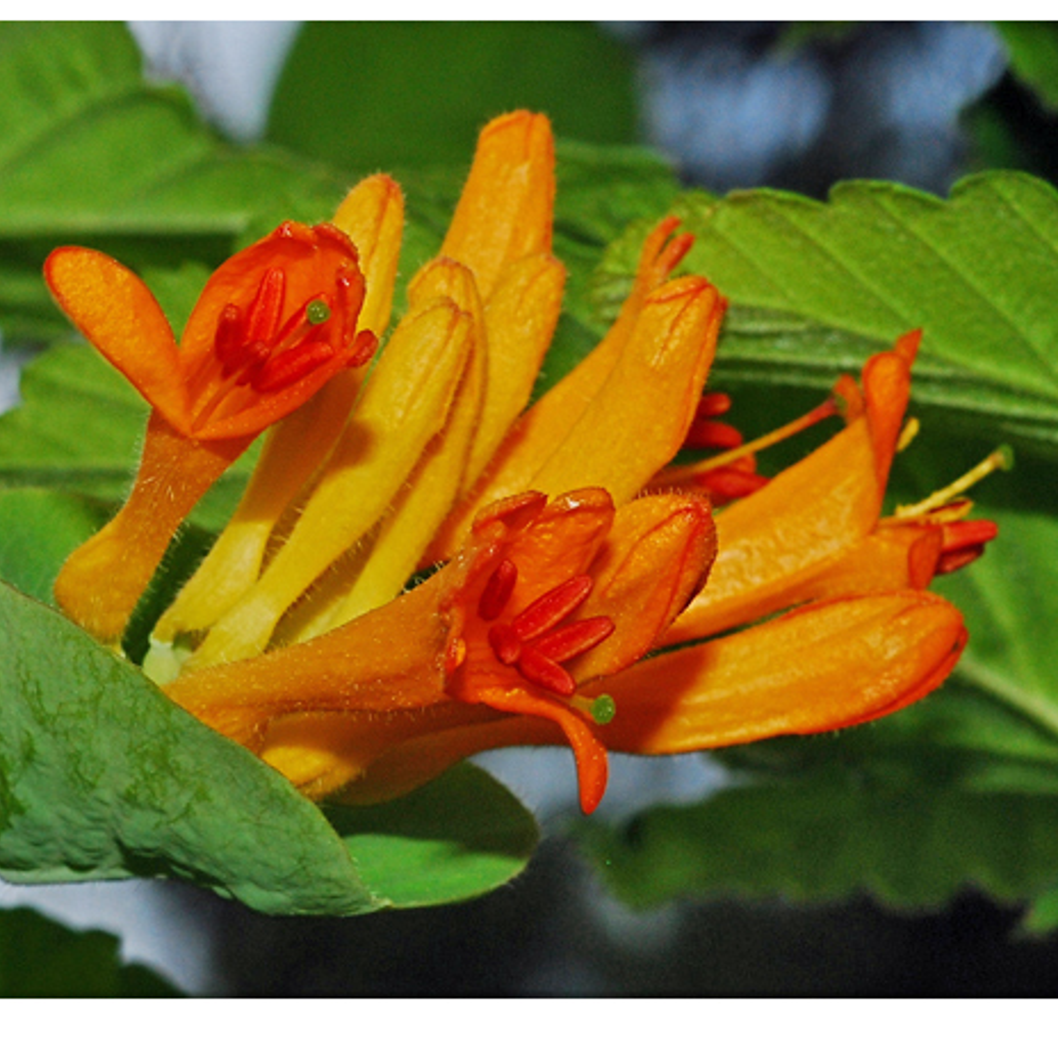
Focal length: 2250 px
Q1. Looking at the curled petal lobe @ (121, 327), how wide is it?
A1. 0.4 centimetres

Q2. The curled petal lobe @ (121, 327) length?
A2. 1.2 centimetres

